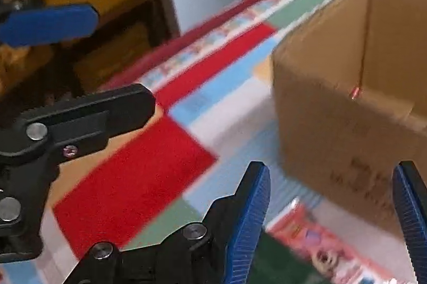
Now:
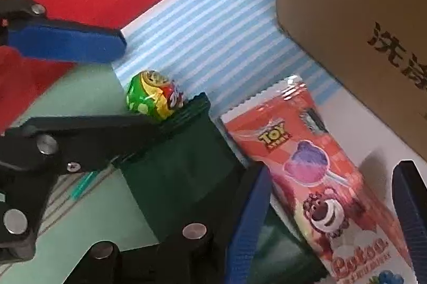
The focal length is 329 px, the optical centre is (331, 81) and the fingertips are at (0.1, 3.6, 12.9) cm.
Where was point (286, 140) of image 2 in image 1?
[300, 229]
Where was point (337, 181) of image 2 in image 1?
[329, 243]
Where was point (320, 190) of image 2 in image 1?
[322, 248]
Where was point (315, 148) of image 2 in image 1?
[315, 231]
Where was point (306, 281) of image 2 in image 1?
out of view
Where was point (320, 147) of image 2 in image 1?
[318, 230]
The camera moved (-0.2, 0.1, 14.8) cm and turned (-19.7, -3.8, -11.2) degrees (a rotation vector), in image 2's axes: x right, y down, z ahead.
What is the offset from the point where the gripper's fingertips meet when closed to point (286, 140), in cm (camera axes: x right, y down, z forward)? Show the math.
Match in image 1: (300, 229)
Lens distortion: too large to triangulate
Depth by eye ≈ 13.1 cm
Right of the camera = (x − centre x) × depth / focal length = (286 − 331) × 13.1 / 329 = -1.8 cm
Down from the camera = (y − centre y) × depth / focal length = (140 − 81) × 13.1 / 329 = 2.3 cm
Offset = (right, down, depth) − fingertips = (-1.8, 2.3, 13.1) − (0.1, 3.6, 12.9) = (-1.9, -1.3, 0.2) cm
Between the fingers? maybe
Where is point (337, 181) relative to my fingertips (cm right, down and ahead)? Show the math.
Match in image 1: (329, 243)
Lens distortion: too large to triangulate
Depth by eye ≈ 12.5 cm
Right of the camera = (x − centre x) × depth / focal length = (337 − 331) × 12.5 / 329 = 0.2 cm
Down from the camera = (y − centre y) × depth / focal length = (181 − 81) × 12.5 / 329 = 3.8 cm
Offset = (right, down, depth) − fingertips = (0.2, 3.8, 12.5) − (0.1, 3.6, 12.9) = (0.1, 0.2, -0.4) cm
Between the fingers? yes
